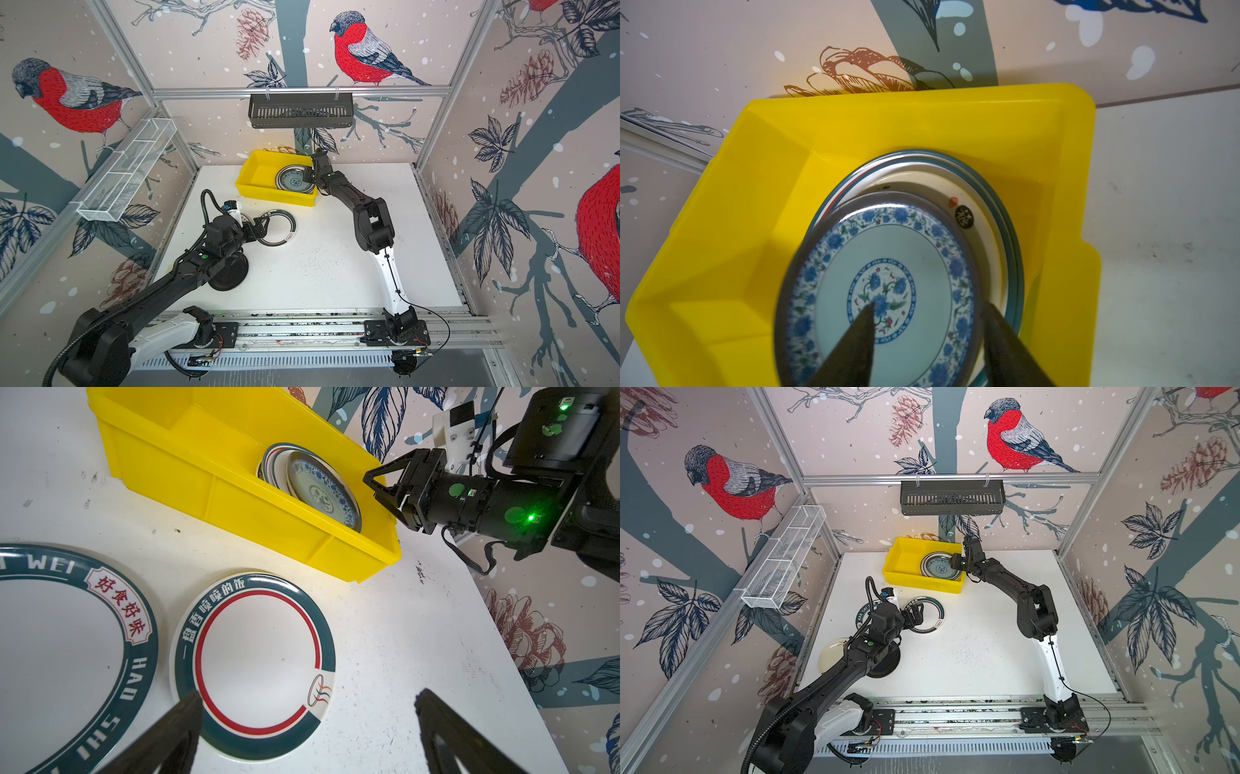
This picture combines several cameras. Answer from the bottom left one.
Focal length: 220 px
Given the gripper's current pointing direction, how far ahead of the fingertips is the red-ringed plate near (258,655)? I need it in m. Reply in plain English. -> 0.120 m more.
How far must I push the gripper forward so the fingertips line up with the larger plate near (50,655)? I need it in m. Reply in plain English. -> Roughly 0.063 m ahead of the tips.
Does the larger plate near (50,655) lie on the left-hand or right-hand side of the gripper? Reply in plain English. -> Should be left.
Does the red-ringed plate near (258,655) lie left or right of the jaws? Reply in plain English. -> left
